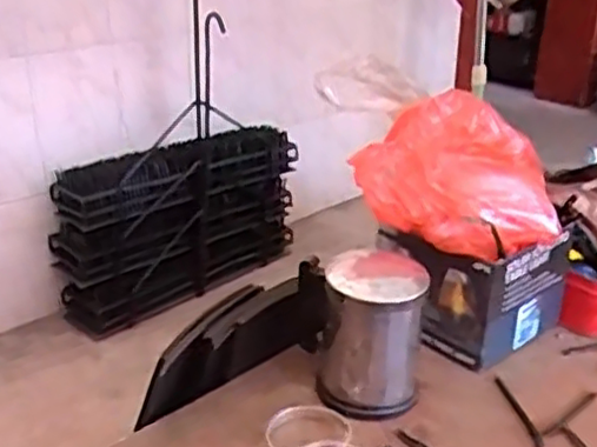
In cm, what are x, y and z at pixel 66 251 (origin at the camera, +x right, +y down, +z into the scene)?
(-48.7, 5.8, 160.7)

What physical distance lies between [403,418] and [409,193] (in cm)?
18.8

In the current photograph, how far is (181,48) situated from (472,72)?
0.929 meters

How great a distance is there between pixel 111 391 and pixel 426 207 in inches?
39.91

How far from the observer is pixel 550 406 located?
2.106 feet

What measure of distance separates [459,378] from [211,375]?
0.214 metres

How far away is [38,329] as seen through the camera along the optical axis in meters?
1.659

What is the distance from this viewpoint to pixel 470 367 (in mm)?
681

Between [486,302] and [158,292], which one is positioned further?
[158,292]

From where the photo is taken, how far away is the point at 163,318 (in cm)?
173.4

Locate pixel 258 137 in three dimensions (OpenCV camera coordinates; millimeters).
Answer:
(-96, -208, 1850)

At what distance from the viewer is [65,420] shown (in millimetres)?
1395

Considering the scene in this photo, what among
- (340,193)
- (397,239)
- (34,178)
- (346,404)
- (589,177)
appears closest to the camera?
(346,404)

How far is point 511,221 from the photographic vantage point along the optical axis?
2.209ft

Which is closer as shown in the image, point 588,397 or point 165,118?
point 588,397

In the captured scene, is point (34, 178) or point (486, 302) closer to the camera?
point (486, 302)

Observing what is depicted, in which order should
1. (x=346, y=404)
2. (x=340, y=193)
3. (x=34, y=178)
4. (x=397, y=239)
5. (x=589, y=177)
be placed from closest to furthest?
(x=346, y=404) → (x=397, y=239) → (x=589, y=177) → (x=34, y=178) → (x=340, y=193)

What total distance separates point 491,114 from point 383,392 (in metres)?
0.263

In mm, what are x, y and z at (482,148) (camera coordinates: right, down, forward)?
(165, -67, 701)

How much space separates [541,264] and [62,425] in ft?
3.285

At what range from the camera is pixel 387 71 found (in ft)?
2.210

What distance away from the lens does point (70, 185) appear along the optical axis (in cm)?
159.0

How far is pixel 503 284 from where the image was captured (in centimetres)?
64.9
